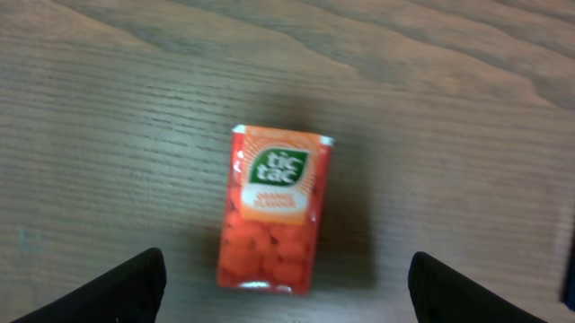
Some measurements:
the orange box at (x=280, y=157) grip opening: 0.037 meters
